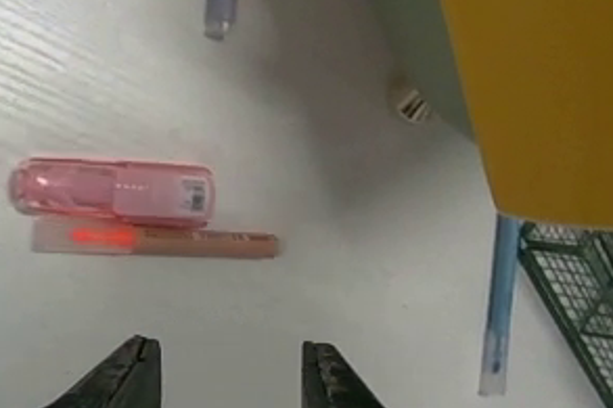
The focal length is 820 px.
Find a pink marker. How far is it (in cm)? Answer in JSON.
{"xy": [132, 193], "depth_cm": 33.3}
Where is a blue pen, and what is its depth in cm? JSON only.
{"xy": [505, 319], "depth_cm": 49.3}
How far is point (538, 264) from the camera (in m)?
0.510
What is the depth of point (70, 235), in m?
0.328
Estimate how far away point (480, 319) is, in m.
0.490
